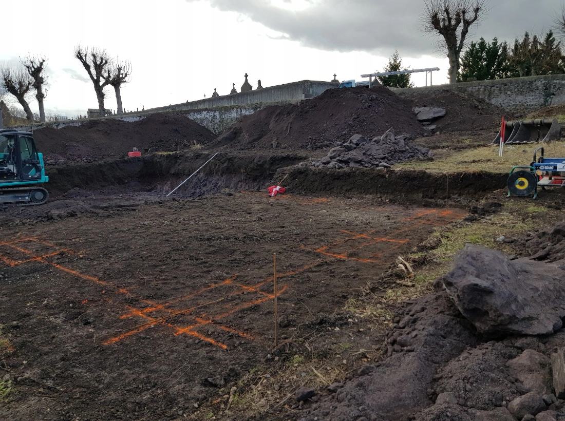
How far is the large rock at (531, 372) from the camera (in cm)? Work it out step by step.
Endpoints: (506, 365), (550, 365)
True span ~ 29.1 cm
Apparent span = 550 - 506 = 44 px
Focal length ~ 420 px
Distance from the camera = focal length * true span / apparent span = 420 * 29.1 / 44 = 277.8 cm
